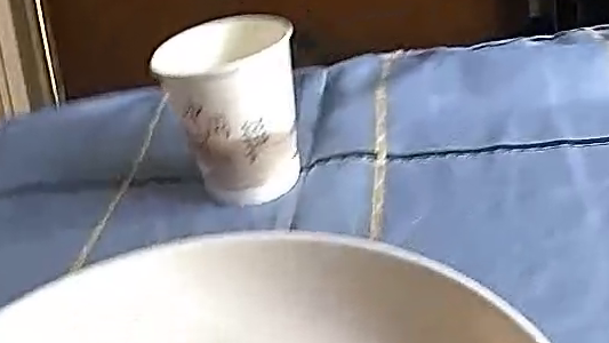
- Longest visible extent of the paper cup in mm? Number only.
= 105
